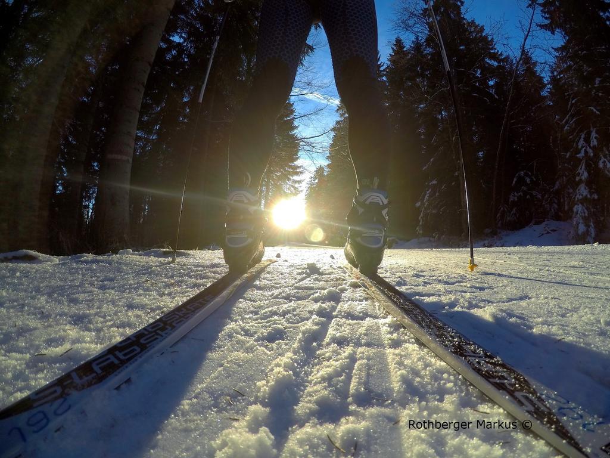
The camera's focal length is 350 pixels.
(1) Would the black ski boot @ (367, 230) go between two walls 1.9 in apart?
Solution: no
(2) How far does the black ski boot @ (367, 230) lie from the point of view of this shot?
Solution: 36.3 in
